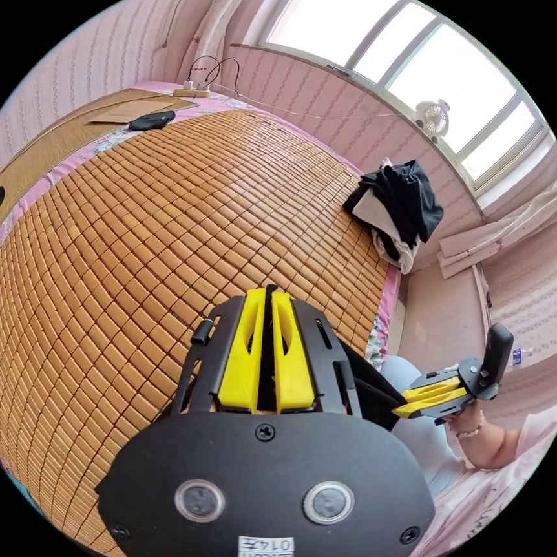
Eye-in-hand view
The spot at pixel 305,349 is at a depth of 7.9 cm.
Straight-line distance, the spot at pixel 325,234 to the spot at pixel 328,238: 1.3 cm.
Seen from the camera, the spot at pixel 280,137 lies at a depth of 64.0 cm.
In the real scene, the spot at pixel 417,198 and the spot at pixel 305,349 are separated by 56.2 cm, point to point.
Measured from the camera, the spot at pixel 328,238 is 45.9 cm away.
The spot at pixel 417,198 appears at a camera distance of 40.2 cm.
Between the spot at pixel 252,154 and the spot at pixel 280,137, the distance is 25.4 cm.
